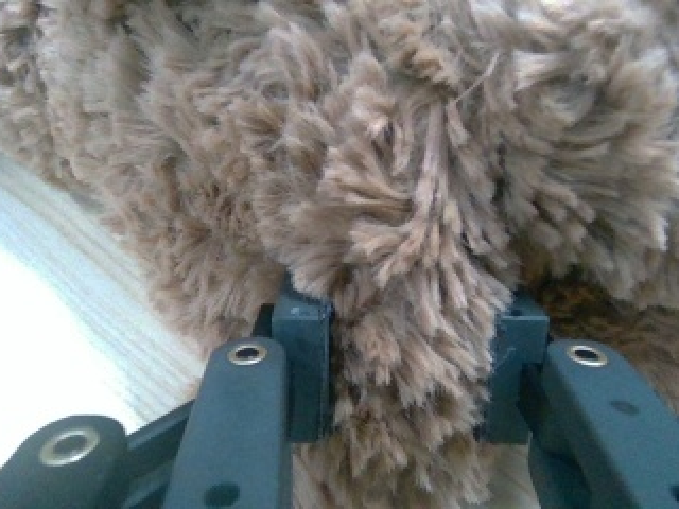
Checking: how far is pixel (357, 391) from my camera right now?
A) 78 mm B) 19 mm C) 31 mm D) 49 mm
A
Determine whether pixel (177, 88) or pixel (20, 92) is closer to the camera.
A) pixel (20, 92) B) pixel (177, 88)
B
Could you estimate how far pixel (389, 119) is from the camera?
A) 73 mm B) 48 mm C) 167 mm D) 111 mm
A
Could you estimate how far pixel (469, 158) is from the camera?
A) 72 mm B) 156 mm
A
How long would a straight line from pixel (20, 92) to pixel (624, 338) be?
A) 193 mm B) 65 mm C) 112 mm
A
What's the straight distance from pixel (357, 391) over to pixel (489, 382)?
22 mm
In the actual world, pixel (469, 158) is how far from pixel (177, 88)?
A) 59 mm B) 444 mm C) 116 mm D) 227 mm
A
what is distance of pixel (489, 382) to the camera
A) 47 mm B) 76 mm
B
